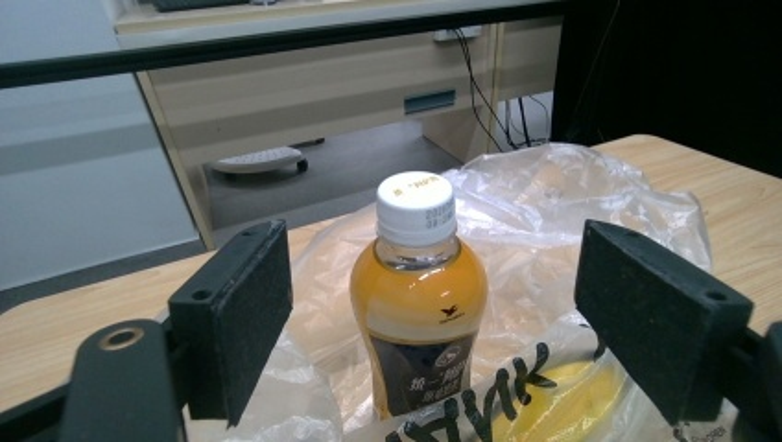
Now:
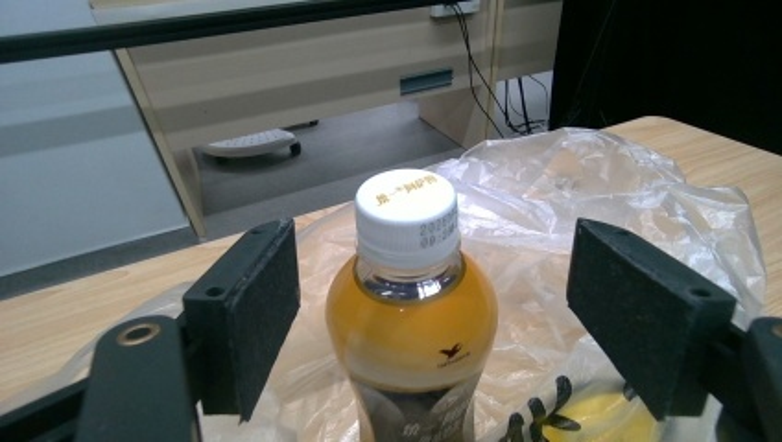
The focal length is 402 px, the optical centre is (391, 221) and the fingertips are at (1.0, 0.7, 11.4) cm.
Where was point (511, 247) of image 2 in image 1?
[503, 244]
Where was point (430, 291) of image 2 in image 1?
[434, 264]
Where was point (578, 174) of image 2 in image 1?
[562, 183]
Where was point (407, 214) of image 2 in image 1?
[417, 203]
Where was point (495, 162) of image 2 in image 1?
[490, 174]
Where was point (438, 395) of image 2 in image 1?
[439, 348]
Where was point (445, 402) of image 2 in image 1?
[445, 357]
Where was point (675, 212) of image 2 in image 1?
[638, 212]
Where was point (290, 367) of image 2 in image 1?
[310, 350]
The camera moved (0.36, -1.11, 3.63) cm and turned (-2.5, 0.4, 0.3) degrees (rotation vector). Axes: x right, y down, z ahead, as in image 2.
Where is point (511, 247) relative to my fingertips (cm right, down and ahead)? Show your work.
In image 1: (503, 244)
Lens distortion: small
With the camera's turn undone = (503, 244) rotated by (2.5, -0.4, -0.3) degrees = (500, 226)
Shift in y = 226 - 247 = -21 px
Pixels from centre = 226 - 221 = 5 px
Depth = (focal length * move down - pixels from centre * move ahead) / shift = (402 * (-1.11) - 5 * 3.63) / (-21) = (-446.22 - 18.15) / (-21) = -464.37 / (-21) = 22.1 cm
Right of the camera = (x - centre x) * depth / focal length = (511 - 391) * 22.1 / 402 = 6.6 cm
Down from the camera = (y - centre y) * depth / focal length = (247 - 221) * 22.1 / 402 = 1.4 cm
Offset = (right, down, depth) - fingertips = (6.6, 1.4, 22.1) - (1.0, 0.7, 11.4) = (5.6, 0.7, 10.7) cm
Would closing now pinch that exact spot? no
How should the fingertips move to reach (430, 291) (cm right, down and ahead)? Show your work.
In image 1: (434, 264)
Lens distortion: small
With the camera's turn undone = (434, 264) rotated by (2.5, -0.4, -0.3) degrees = (431, 246)
Shift in y = 246 - 291 = -45 px
Pixels from centre = 246 - 221 = 25 px
Depth = (focal length * move down - pixels from centre * move ahead) / shift = (402 * (-1.11) - 25 * 3.63) / (-45) = (-446.22 - 90.75) / (-45) = -536.97 / (-45) = 11.9 cm
Right of the camera = (x - centre x) * depth / focal length = (430 - 391) * 11.9 / 402 = 1.2 cm
Down from the camera = (y - centre y) * depth / focal length = (291 - 221) * 11.9 / 402 = 2.1 cm
Offset = (right, down, depth) - fingertips = (1.2, 2.1, 11.9) - (1.0, 0.7, 11.4) = (0.2, 1.4, 0.5) cm
Would closing now pinch that exact spot? maybe
